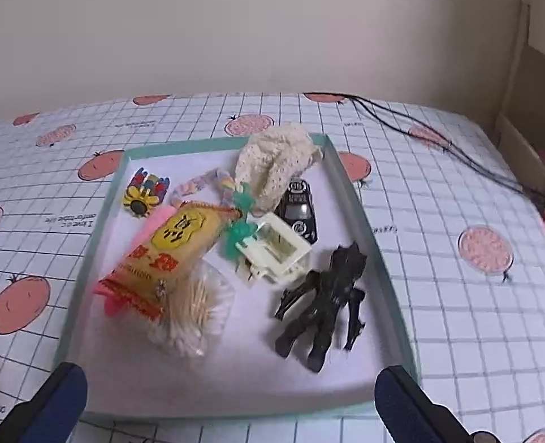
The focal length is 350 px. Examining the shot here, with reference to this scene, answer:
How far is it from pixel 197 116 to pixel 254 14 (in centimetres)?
18.8

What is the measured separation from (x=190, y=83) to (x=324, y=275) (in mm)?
461

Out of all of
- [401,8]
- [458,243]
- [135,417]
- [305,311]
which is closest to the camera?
[135,417]

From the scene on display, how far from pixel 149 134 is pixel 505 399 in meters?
0.497

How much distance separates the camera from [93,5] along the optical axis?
1.546 ft

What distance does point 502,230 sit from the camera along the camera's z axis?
0.321 meters

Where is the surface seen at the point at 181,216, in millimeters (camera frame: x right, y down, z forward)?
(-63, -4, 236)

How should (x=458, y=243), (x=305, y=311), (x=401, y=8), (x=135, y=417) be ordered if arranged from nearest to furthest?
(x=135, y=417)
(x=305, y=311)
(x=458, y=243)
(x=401, y=8)

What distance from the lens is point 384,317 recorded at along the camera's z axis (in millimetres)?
234

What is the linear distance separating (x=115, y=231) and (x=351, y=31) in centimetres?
44.2

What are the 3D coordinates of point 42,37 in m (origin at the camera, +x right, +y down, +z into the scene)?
(-0.419, -0.379, 0.497)

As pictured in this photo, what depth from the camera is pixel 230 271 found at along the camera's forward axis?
26.9 cm

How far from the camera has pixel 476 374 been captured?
0.679 ft

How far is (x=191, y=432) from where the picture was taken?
0.589 feet

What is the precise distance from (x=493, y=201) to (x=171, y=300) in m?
0.370

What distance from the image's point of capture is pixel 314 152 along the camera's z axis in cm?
28.9

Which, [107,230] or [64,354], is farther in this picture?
[107,230]

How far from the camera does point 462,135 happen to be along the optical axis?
47.0 centimetres

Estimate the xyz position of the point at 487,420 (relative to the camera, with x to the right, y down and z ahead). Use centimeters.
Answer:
(15.8, 12.9, 18.0)

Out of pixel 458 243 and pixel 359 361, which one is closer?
pixel 359 361

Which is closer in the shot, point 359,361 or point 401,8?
point 359,361

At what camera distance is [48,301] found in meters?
0.249

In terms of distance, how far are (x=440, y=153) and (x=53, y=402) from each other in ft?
1.561
